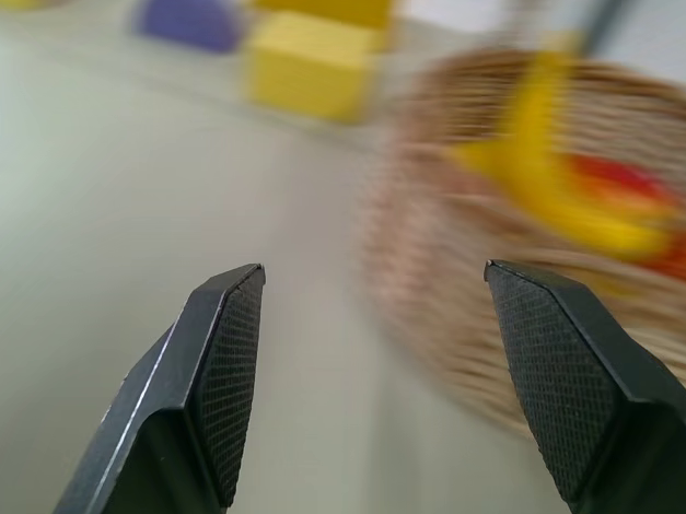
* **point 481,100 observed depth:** 242 millimeters
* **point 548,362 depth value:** 75 millimeters
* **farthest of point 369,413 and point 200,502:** Point 369,413
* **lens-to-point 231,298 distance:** 75 millimeters
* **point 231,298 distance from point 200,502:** 32 millimeters
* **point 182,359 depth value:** 63 millimeters
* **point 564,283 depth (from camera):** 78 millimeters
